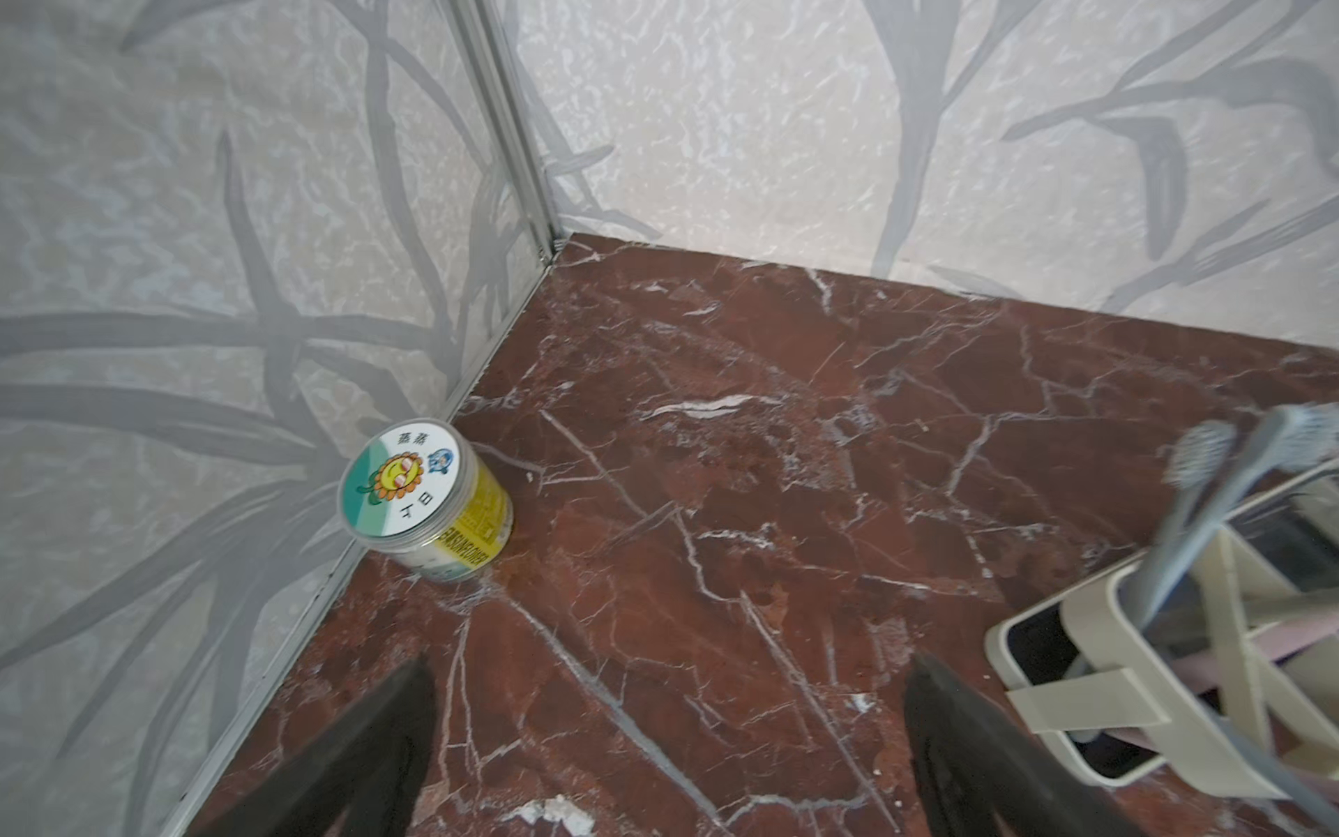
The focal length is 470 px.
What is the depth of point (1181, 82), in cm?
31.7
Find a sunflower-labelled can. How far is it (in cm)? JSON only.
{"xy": [425, 503], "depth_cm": 28.7}
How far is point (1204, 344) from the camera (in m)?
0.40
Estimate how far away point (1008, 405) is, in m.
0.38
